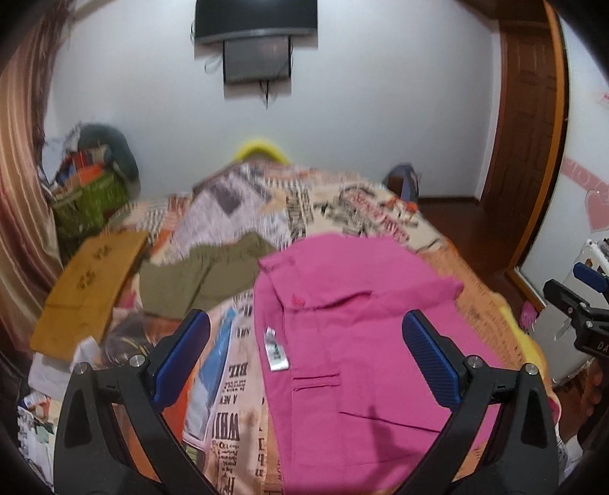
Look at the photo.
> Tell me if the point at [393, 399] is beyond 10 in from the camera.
nope
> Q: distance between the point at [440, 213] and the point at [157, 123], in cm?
About 229.5 cm.
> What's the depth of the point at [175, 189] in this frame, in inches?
57.0 in, roughly.
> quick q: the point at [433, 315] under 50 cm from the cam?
yep
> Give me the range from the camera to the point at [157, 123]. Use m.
Approximately 1.158 m.
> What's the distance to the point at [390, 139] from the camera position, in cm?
151.8 cm or so.
